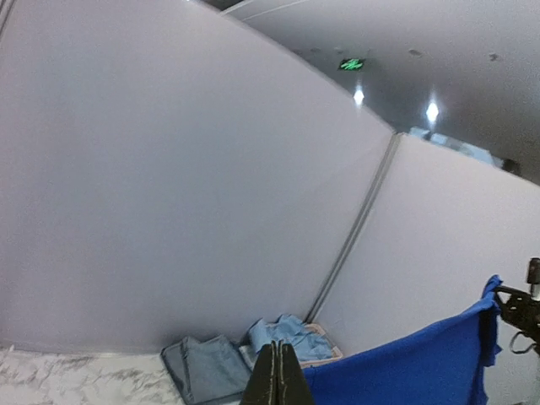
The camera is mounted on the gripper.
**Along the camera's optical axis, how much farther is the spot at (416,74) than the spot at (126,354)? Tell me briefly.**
By about 1521 mm.

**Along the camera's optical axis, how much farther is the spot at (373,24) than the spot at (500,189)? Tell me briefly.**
By about 1212 mm.

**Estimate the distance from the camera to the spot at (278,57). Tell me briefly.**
646 mm or so.

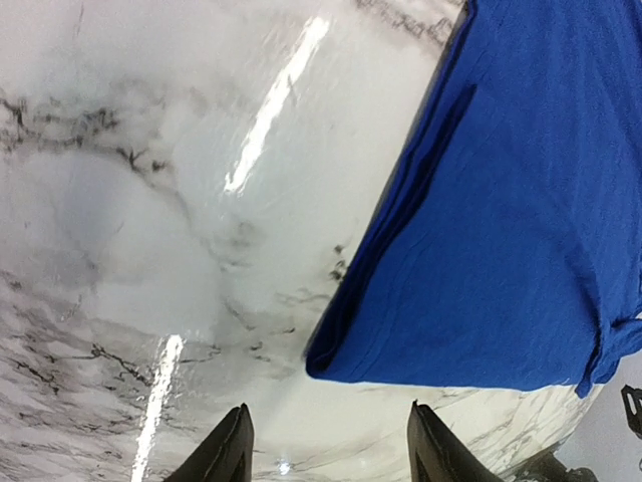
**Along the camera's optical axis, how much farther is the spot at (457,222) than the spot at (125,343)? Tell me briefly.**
By about 36 mm.

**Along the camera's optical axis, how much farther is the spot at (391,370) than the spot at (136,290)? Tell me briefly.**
By about 58 mm.

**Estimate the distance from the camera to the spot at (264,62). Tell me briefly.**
86 mm or so.

